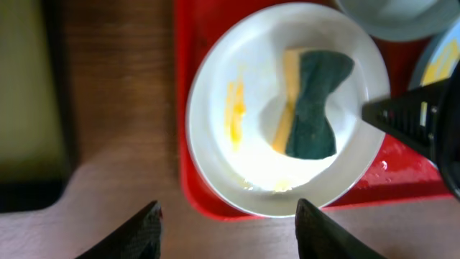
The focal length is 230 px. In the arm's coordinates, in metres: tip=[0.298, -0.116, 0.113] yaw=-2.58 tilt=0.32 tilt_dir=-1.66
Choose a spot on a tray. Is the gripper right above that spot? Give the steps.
Tray: pixel (398, 180)
Spot straight below the gripper: (204, 142)
Offset right in the image ≈ 0.223 m
Offset up in the image ≈ -0.055 m
Image right, in the arm's axes = (cos(yaw), sin(yaw)) = (cos(-2.58), sin(-2.58)) = (-0.846, -0.533)
Image up, in the arm's axes = (-sin(yaw), cos(yaw)) = (0.533, -0.846)
Move = offset right * image right + offset up * image up = 0.223 * (-0.846, -0.533) + (-0.055) * (0.533, -0.846) = (-0.218, -0.072) m
New position = tip + move = (0.298, -0.116) + (-0.218, -0.072) = (0.080, -0.188) m
Distance to move = sqrt((-0.218)^2 + (-0.072)^2) = 0.230 m
Lined up (within 0.02 m)? 0.230 >= 0.02, so no
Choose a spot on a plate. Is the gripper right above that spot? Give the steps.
Plate: pixel (245, 171)
Spot straight below the gripper: (204, 142)
Offset right in the image ≈ 0.040 m
Offset up in the image ≈ -0.032 m
Image right, in the arm's axes = (cos(yaw), sin(yaw)) = (cos(-2.58), sin(-2.58)) = (-0.846, -0.533)
Image up, in the arm's axes = (-sin(yaw), cos(yaw)) = (0.533, -0.846)
Move = offset right * image right + offset up * image up = 0.040 * (-0.846, -0.533) + (-0.032) * (0.533, -0.846) = (-0.051, 0.006) m
New position = tip + move = (0.298, -0.116) + (-0.051, 0.006) = (0.247, -0.110) m
Distance to move = sqrt((-0.051)^2 + 0.006^2) = 0.051 m
Lined up (within 0.02 m)? 0.051 >= 0.02, so no
